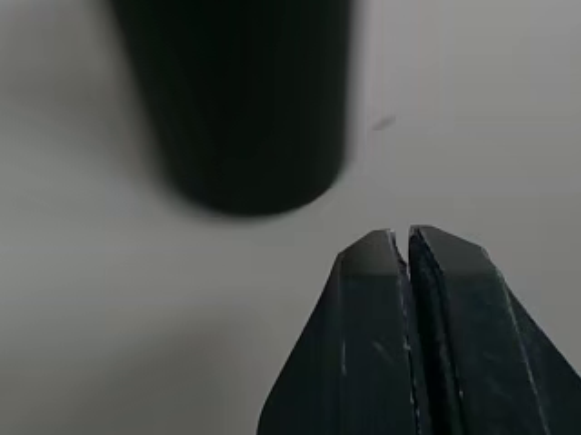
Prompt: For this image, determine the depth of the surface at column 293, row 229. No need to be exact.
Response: 0.20 m.

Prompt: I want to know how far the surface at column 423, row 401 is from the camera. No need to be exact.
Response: 0.07 m.

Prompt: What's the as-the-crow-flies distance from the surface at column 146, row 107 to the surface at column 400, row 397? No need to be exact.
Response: 0.13 m.

